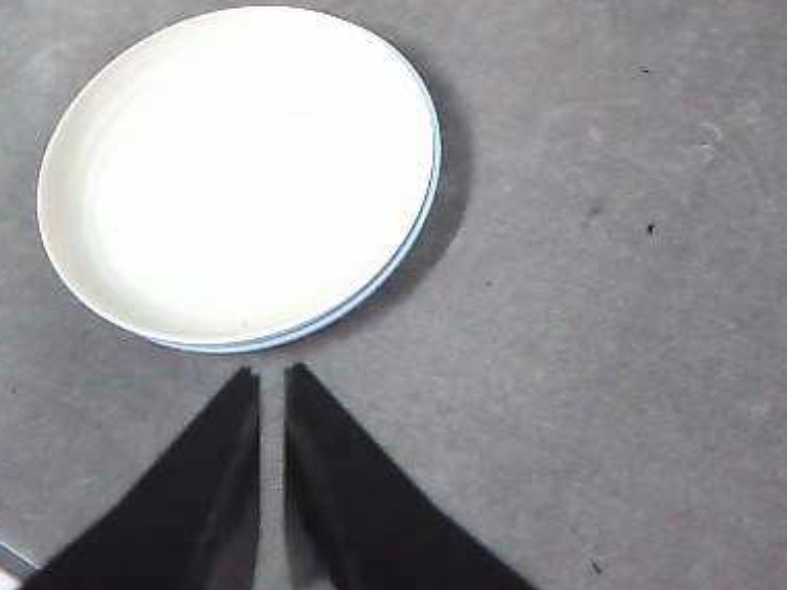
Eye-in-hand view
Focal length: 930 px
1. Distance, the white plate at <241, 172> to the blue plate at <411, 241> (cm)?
Estimated: 10.3 cm.
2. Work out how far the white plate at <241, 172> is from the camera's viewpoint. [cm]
Around 49.0 cm.
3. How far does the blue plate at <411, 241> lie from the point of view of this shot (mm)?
About 435 mm.
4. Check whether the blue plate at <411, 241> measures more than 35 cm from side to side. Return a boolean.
False
